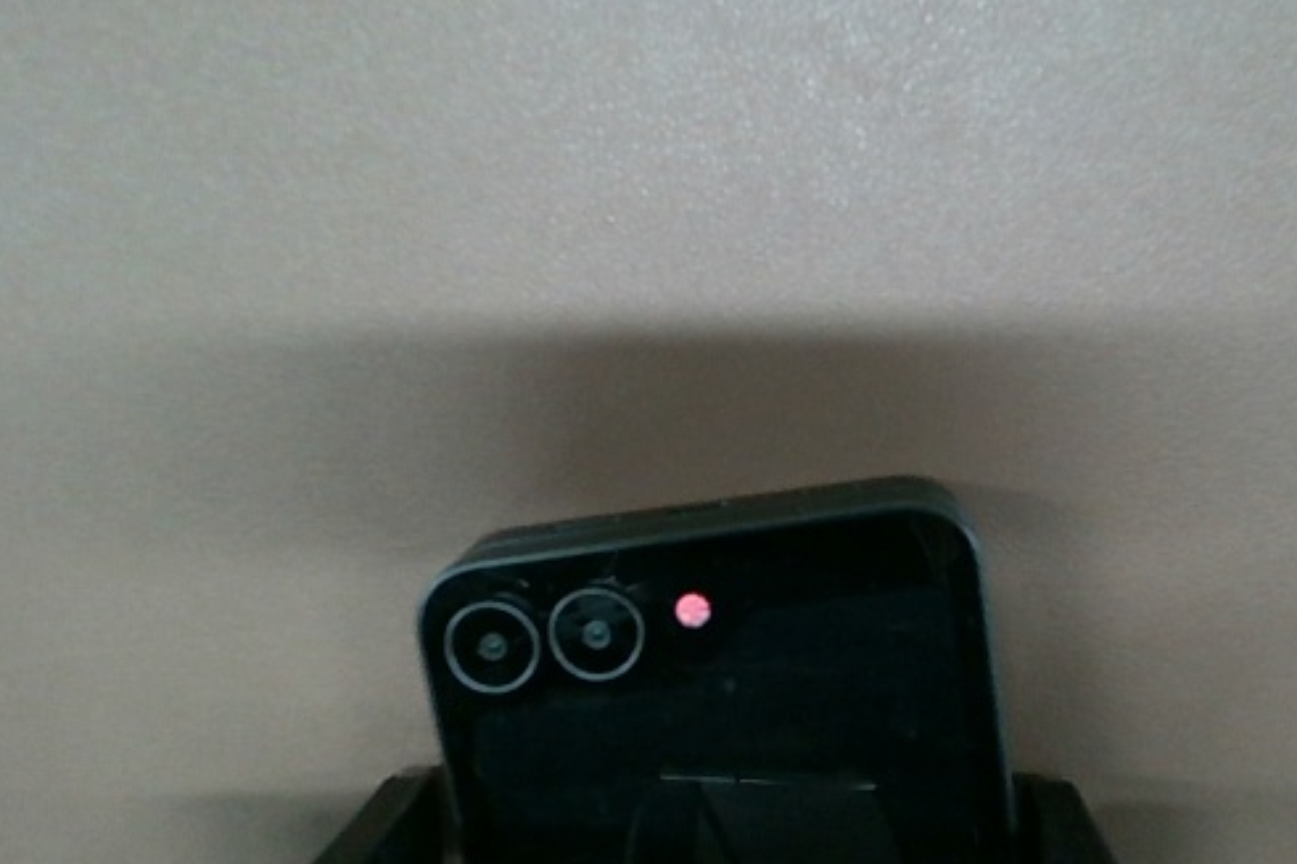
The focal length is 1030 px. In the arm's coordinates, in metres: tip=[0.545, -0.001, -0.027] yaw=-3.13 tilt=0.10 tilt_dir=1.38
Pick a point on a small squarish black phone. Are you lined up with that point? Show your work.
Small squarish black phone: pixel (725, 743)
Going straight down, the gripper lands at: (731, 808)
Error right in the image: about 0.003 m
Error up in the image: about 0.028 m
Image right, in the arm's axes = (cos(yaw), sin(yaw)) = (cos(-3.13), sin(-3.13)) = (-1.000, -0.012)
Image up, in the arm's axes = (-sin(yaw), cos(yaw)) = (0.012, -1.000)
Move = error right * image right + error up * image up = 0.003 * (-1.000, -0.012) + 0.028 * (0.012, -1.000) = (-0.003, -0.028) m
Goal = tip + move = (0.545, -0.001) + (-0.003, -0.028) = (0.542, -0.029) m
Length of the move = sqrt((-0.003)^2 + (-0.028)^2) = 0.028 m
Lined up (within 0.02 m)? 0.028 >= 0.02, so no
